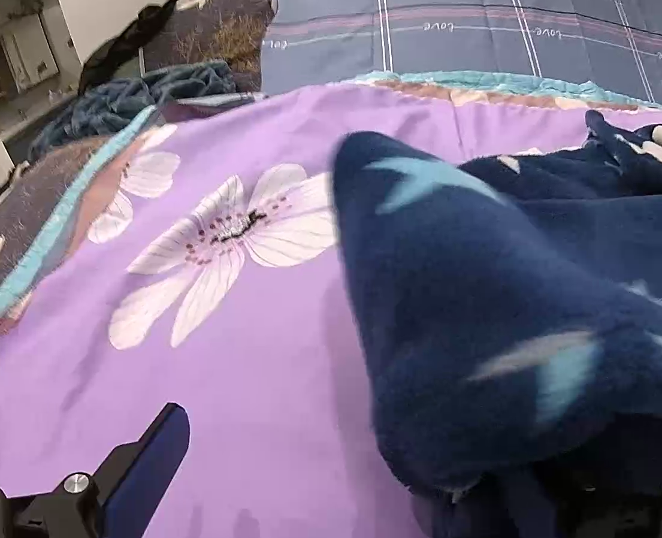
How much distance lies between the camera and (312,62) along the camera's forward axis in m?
0.69

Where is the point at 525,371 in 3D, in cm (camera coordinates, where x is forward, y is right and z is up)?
(6.1, 3.7, -1.9)

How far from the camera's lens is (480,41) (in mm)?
614

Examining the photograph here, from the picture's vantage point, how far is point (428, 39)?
0.64 meters

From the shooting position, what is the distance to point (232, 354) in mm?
179

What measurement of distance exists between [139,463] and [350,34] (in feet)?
2.72

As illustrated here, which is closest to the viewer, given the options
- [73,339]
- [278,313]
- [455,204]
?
[455,204]

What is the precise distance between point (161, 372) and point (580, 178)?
0.898 ft

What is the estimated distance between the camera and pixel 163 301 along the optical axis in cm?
25.2

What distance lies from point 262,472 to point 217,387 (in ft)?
0.18

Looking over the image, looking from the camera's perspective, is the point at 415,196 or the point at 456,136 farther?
the point at 456,136

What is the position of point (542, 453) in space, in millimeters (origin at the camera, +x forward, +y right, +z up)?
(57, 42, -36)

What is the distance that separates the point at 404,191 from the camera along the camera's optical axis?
0.12 meters

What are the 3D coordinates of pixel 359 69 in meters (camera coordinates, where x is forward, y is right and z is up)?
(0.665, 0.057, 0.405)

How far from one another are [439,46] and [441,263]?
0.74 meters

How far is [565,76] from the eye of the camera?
571mm

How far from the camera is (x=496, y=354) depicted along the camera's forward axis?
0.219 feet

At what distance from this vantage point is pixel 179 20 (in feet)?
2.78

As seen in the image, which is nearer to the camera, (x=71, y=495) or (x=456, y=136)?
(x=71, y=495)

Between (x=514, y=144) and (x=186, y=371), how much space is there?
0.47m

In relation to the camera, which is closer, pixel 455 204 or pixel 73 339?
pixel 455 204

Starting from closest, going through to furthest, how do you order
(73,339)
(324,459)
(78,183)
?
(324,459), (73,339), (78,183)

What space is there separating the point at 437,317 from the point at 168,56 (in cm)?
115.4
